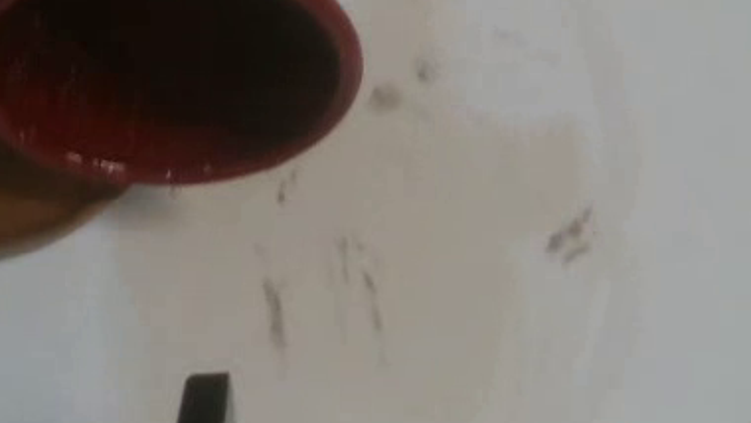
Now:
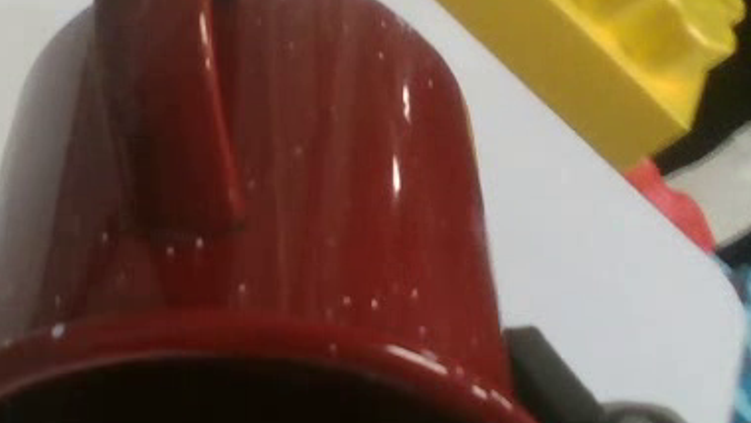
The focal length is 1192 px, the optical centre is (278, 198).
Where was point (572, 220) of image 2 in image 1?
out of view
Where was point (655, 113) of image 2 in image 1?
out of view
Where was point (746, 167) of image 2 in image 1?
out of view
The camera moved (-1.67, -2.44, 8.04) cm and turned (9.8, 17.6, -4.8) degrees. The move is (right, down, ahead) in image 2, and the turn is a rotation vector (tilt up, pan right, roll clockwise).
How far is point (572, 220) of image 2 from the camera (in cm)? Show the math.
In image 1: out of view, so can't triangulate
Depth ≈ 51.2 cm
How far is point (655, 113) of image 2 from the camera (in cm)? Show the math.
In image 1: out of view, so can't triangulate
Depth ≈ 77.0 cm
